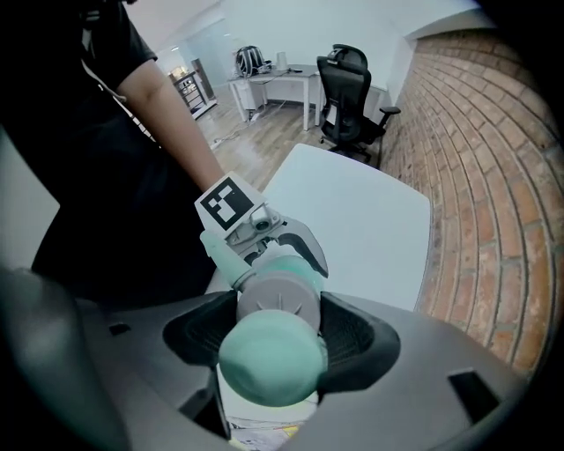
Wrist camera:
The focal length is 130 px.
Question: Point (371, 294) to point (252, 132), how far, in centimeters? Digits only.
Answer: 226.8

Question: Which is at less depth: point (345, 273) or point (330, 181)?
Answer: point (345, 273)

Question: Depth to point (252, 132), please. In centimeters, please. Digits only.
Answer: 173.6

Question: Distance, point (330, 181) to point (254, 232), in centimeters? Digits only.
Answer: 35.8

